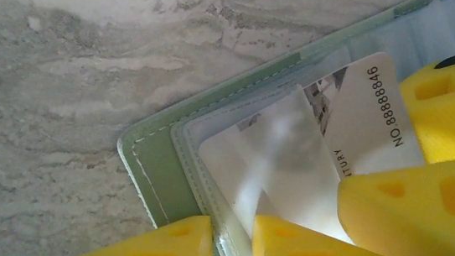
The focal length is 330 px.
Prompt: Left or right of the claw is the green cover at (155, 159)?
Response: Going by the photo, left.

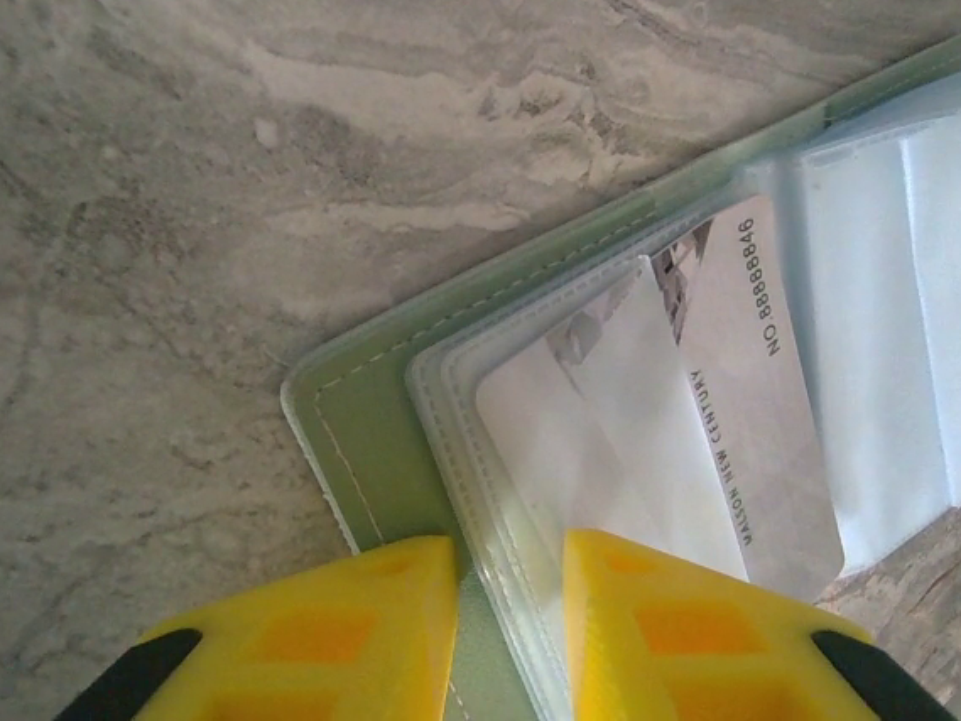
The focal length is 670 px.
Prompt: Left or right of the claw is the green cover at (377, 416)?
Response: Going by the photo, left.

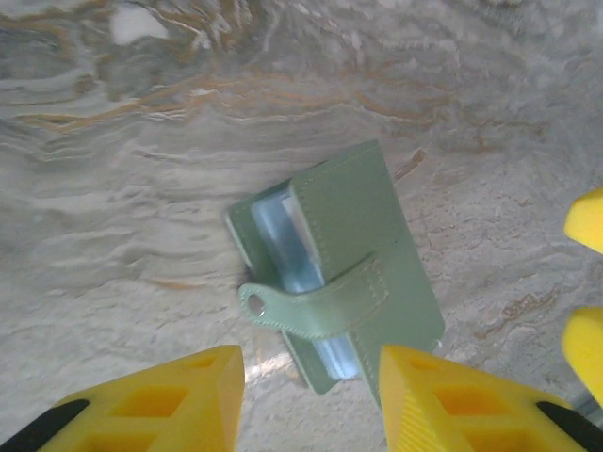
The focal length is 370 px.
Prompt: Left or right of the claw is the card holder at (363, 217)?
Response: Going by the photo, right.

